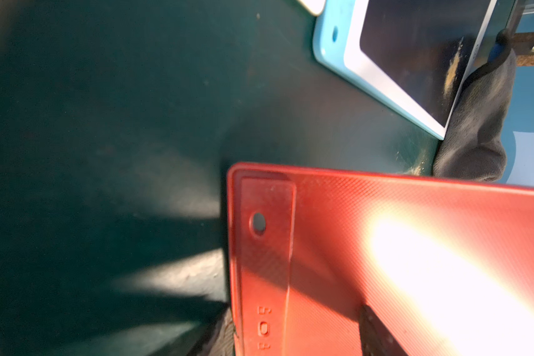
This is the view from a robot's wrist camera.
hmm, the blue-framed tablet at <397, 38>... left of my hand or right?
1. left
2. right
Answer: 2. right
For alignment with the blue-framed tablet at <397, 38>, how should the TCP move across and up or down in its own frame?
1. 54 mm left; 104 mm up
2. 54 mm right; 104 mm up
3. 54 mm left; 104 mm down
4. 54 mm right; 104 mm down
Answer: 2. 54 mm right; 104 mm up
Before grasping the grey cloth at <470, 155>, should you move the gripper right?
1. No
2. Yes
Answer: 2. Yes
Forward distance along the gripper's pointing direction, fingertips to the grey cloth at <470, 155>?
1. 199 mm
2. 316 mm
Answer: 1. 199 mm
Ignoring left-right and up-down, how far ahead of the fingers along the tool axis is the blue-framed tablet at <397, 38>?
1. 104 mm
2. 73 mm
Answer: 2. 73 mm
